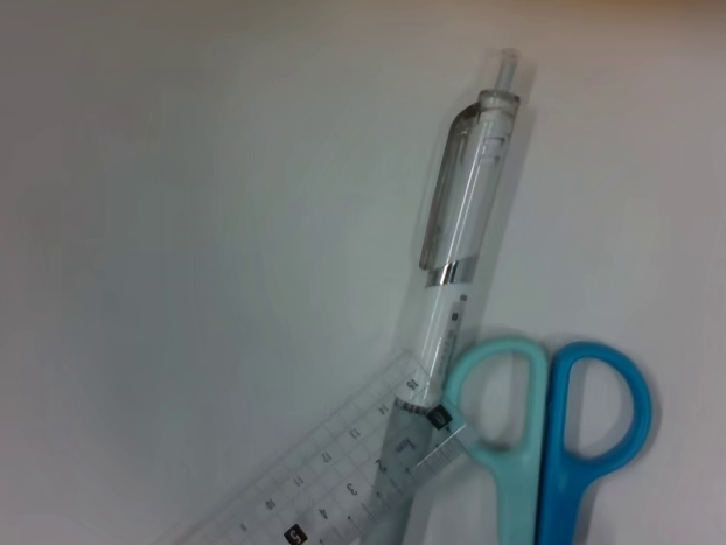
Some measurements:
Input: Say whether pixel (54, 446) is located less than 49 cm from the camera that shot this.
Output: yes
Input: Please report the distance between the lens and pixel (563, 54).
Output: 19 cm
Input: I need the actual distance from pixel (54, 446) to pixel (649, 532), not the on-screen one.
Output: 16 cm
